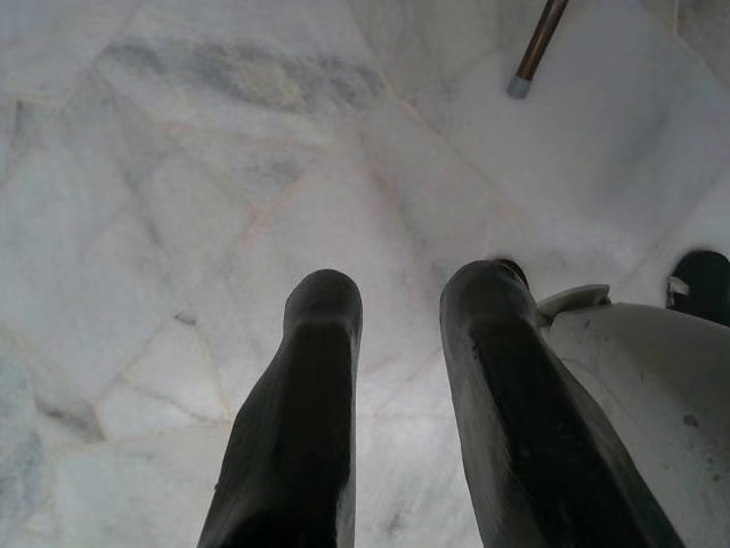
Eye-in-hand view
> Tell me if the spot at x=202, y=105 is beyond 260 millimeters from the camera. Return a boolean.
true
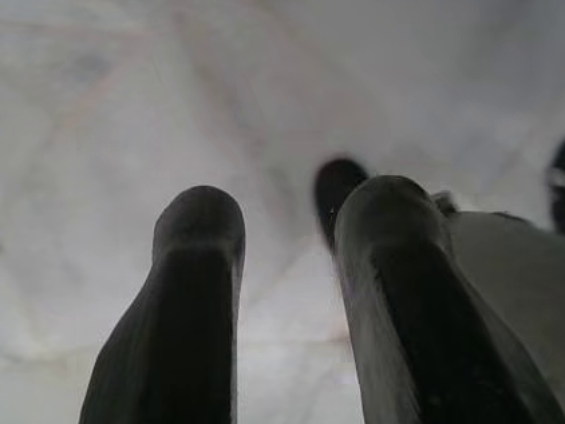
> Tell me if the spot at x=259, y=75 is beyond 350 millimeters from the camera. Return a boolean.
true
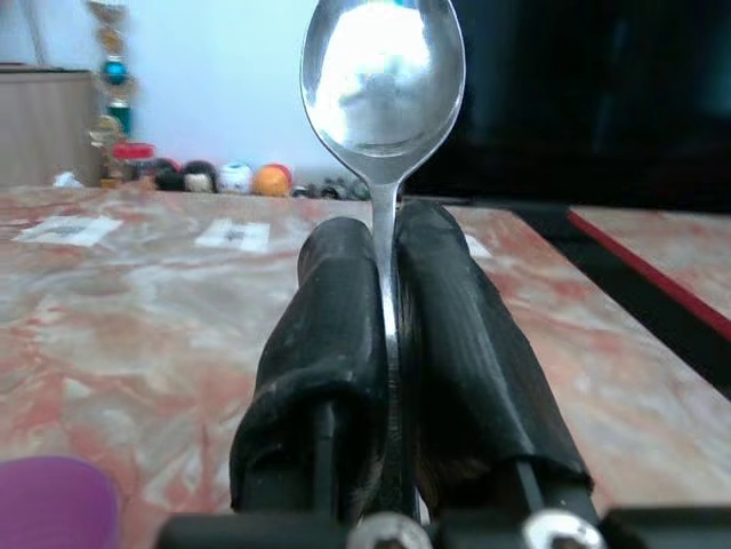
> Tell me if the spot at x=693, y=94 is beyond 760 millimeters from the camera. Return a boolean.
true
